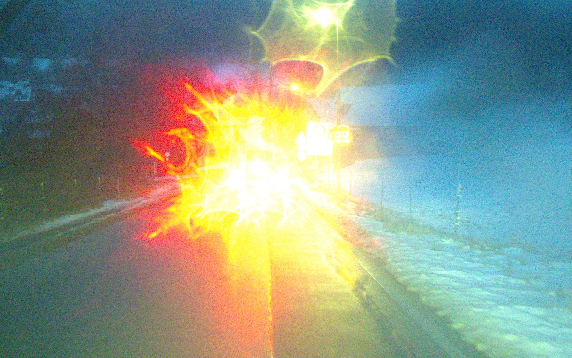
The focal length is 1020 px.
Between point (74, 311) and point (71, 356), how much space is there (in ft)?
7.91

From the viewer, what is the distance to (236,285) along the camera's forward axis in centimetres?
1144

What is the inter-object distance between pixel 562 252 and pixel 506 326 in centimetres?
868

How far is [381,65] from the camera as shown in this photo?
4990cm

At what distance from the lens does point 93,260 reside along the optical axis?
14644 mm

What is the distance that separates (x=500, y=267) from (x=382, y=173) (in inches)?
1421

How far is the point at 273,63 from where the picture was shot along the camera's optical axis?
50080 millimetres

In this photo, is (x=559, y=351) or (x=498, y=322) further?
(x=498, y=322)

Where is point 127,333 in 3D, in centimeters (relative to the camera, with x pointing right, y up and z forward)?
(-128, -128, 834)

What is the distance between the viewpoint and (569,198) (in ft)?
111

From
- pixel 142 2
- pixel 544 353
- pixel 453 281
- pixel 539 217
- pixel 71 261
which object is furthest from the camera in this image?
pixel 142 2

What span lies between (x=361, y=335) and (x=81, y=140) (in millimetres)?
29777

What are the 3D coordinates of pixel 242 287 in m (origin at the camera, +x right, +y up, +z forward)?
(-0.46, -1.23, 11.29)

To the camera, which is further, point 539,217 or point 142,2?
point 142,2

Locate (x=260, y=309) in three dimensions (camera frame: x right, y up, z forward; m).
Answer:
(-0.22, -1.26, 9.67)

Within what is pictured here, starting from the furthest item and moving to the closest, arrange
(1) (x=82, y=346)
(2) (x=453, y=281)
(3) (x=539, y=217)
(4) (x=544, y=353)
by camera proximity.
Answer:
(3) (x=539, y=217) → (2) (x=453, y=281) → (1) (x=82, y=346) → (4) (x=544, y=353)

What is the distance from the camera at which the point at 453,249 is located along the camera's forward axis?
16514 millimetres

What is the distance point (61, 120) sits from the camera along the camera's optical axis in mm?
38818

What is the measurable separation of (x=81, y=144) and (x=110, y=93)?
34534 mm

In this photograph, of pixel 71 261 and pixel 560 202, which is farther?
pixel 560 202

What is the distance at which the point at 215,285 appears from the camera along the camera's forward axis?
1122cm

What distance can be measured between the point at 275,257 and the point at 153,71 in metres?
57.4

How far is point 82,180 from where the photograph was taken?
1491 inches
